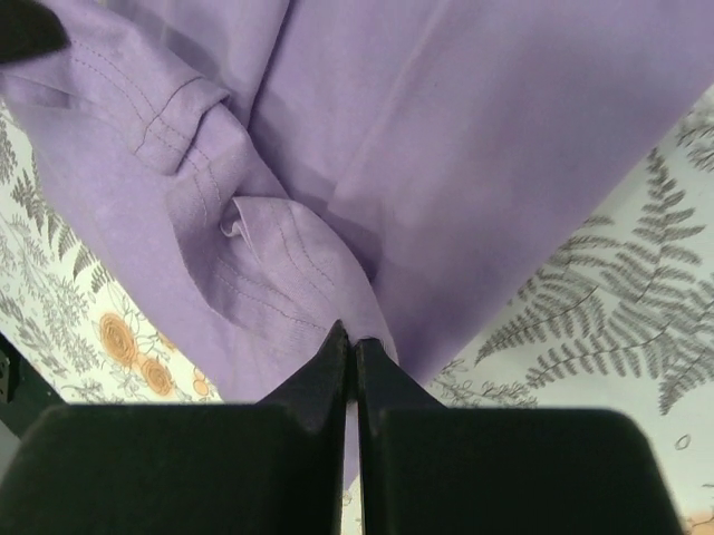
(1) The point at <112, 211> or the point at <549, 106>, which one's closer?
Solution: The point at <549, 106>.
(2) Check if the point at <646, 156> is closer to camera than the point at <504, 331>.
Solution: Yes.
(3) Estimate the real-world distance between the point at <549, 106> and the point at <504, 331>.
Solution: Roughly 3.3 inches.
(4) What depth does the camera see the point at <241, 194> at?
Solution: Roughly 7.0 inches.
(5) What's the camera depth reading for the point at <175, 262>?
Solution: Roughly 7.2 inches.
